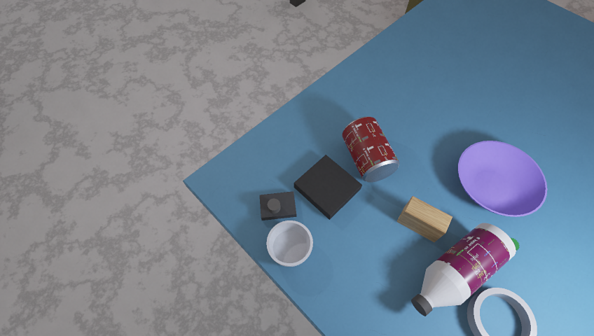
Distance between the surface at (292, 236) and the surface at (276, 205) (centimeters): 6.3
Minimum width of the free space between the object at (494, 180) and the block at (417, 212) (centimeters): 6.3
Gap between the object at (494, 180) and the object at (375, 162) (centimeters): 10.9
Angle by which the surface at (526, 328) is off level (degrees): 90
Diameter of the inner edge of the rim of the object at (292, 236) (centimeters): 7.0
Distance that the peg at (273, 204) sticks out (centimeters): 1.6
